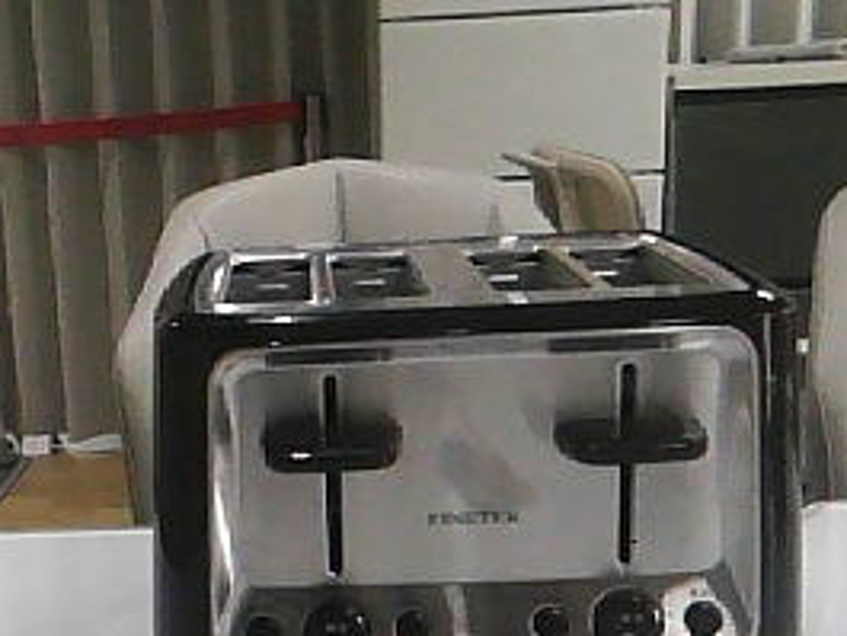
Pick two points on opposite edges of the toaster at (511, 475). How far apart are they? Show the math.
True size ≈ 25.2 cm
Edges: (156, 484), (795, 468)
Size in the image = √((795 − 156)² + (484 − 468)²) = 639 px
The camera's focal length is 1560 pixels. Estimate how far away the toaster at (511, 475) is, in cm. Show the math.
Depth = focal length × true size ÷ size in the image = 1560 × 25.2 ÷ 639 = 61.5 cm
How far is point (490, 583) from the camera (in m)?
0.630
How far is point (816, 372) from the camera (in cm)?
131.5
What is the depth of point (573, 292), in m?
0.620
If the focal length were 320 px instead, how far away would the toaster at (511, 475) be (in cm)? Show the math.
Depth = focal length × true size ÷ size in the image = 320 × 25.2 ÷ 639 = 12.6 cm
